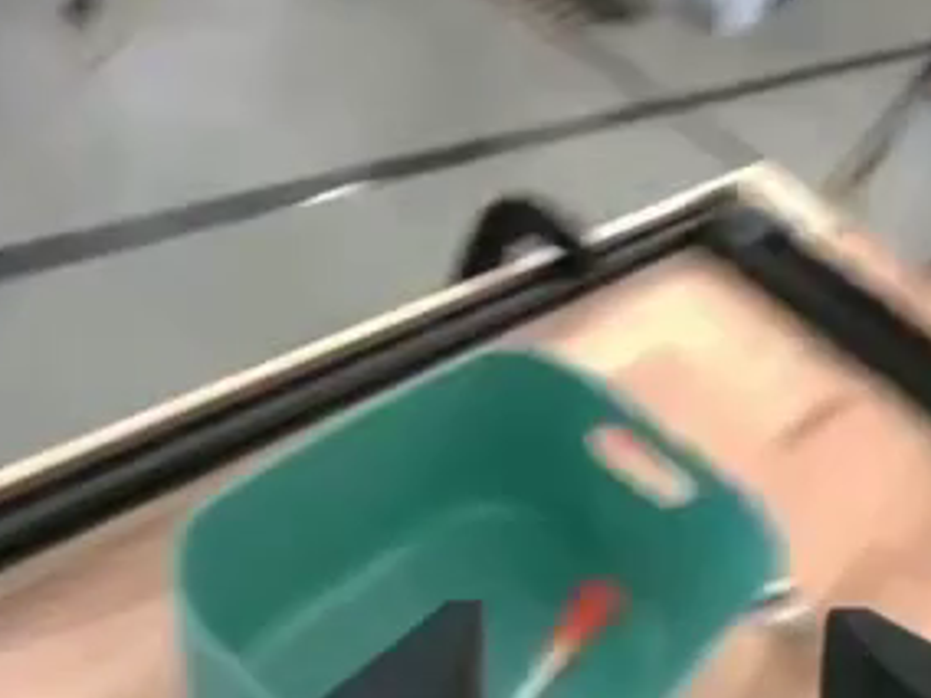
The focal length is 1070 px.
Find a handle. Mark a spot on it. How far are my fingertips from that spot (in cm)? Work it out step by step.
Where the fingertips would meet: pixel (661, 652), depth ≈ 11.0 cm
Handle: pixel (522, 221), depth ≈ 61.7 cm
Ahead = object depth - fingertip depth = 61.7 - 11.0 = 50.7 cm
Right of the fingertips ≈ -3.3 cm
Down from the fingertips ≈ -16.2 cm
Total distance = √(ahead² + right² + down²) = √(50.7² + (-3.3)² + (-16.2)²) = 53.3 cm
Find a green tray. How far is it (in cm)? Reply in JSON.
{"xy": [447, 499], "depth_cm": 43.6}
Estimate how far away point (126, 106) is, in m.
2.218
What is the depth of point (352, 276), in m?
2.061
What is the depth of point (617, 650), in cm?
43.3
